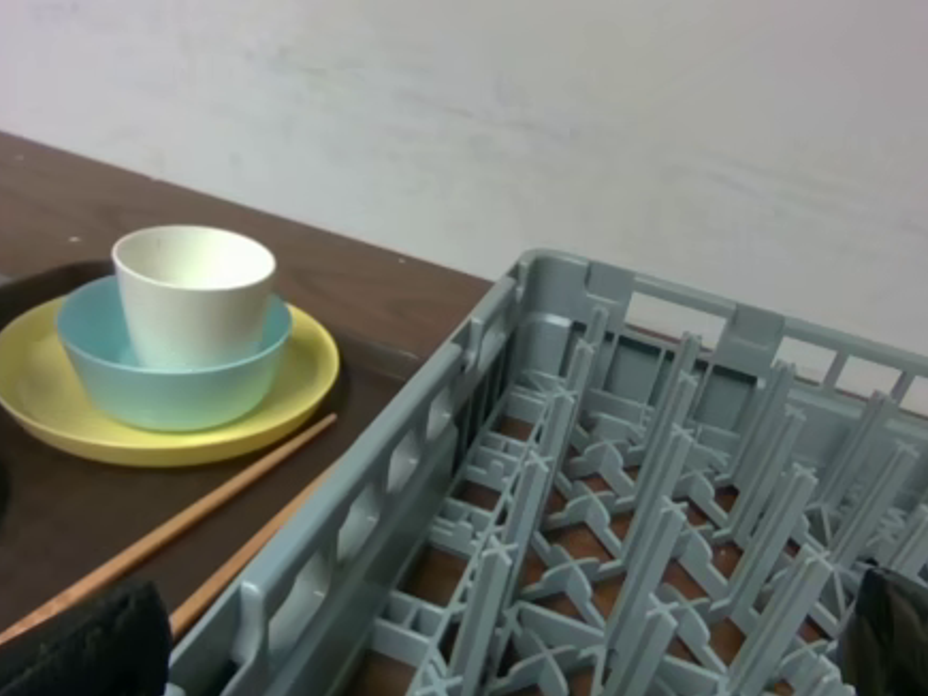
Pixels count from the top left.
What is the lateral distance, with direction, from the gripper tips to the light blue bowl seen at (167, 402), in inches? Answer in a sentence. Relative to the jaws, the side-to-side position of the light blue bowl is 6.5 inches left.
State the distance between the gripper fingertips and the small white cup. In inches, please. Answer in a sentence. The distance separating the small white cup from the fingertips is 13.0 inches.
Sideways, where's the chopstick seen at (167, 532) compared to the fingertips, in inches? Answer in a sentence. Centering the tool tip on the chopstick seen at (167, 532) calls for a sideways translation of 5.7 inches left.
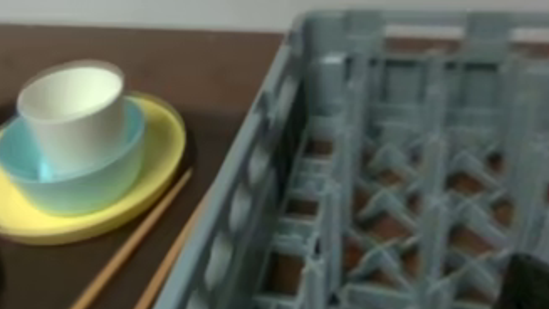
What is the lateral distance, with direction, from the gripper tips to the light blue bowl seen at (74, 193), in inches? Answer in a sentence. Relative to the jaws, the side-to-side position of the light blue bowl seen at (74, 193) is 4.2 inches left.
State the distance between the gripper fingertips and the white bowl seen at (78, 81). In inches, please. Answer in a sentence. The distance separating the white bowl seen at (78, 81) from the fingertips is 13.9 inches.
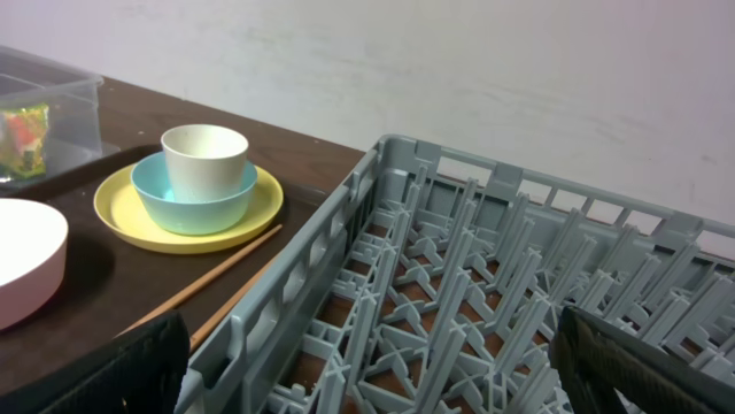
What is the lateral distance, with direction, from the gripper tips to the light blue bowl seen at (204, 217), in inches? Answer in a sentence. Relative to the jaws, the side-to-side position of the light blue bowl seen at (204, 217) is 6.0 inches left.
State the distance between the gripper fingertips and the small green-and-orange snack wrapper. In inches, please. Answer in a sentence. The distance separating the small green-and-orange snack wrapper from the fingertips is 17.3 inches.
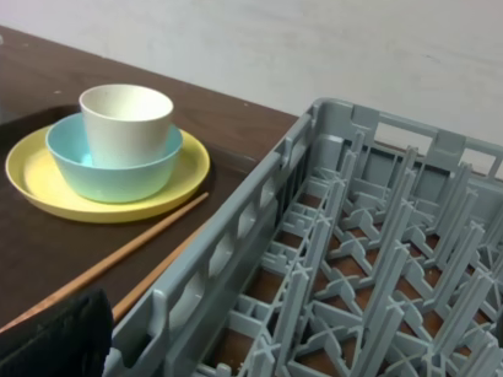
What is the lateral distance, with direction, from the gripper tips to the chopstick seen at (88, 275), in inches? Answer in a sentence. Relative to the jaws, the side-to-side position of the chopstick seen at (88, 275) is 6.1 inches left.
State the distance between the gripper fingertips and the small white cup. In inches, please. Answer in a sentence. The distance separating the small white cup from the fingertips is 13.0 inches.
